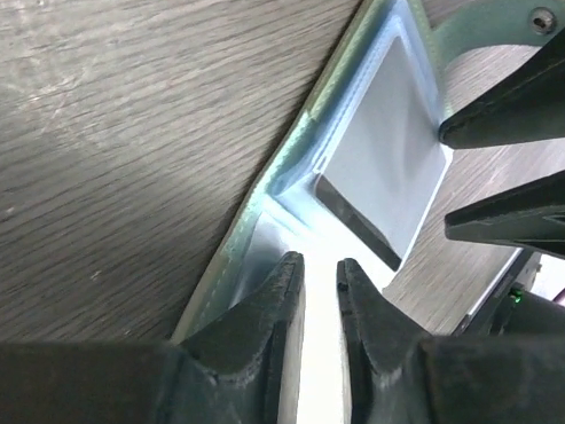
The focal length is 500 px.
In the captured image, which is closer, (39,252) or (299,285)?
(39,252)

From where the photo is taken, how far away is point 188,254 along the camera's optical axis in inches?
4.90

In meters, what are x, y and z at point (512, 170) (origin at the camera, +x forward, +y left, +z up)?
(0.326, -0.158, 0.029)

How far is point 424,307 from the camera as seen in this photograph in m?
0.28

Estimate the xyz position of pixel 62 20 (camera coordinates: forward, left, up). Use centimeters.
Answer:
(8.4, 3.6, 3.2)

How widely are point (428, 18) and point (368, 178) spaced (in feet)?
0.20

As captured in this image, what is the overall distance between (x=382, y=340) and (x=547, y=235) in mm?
112

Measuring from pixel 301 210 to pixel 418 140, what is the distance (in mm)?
65

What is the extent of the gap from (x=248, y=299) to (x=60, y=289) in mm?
37

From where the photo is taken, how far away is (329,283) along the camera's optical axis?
0.17m

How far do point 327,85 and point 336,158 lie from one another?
21 millimetres

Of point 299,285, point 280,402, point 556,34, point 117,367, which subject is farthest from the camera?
point 556,34

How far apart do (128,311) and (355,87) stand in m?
0.08

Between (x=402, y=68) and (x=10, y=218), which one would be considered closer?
(x=10, y=218)

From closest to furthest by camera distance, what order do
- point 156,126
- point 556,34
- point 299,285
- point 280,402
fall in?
point 280,402
point 156,126
point 299,285
point 556,34

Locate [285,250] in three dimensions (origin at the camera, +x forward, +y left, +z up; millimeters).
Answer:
(148, -1, -11)

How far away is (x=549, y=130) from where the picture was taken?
178 mm

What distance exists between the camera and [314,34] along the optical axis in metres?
0.13

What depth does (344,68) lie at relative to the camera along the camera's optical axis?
13.9 cm

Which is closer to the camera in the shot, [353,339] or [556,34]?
[353,339]

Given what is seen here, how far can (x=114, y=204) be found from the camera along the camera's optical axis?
0.10 meters

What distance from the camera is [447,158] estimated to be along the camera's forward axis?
207mm

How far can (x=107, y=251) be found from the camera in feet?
0.35
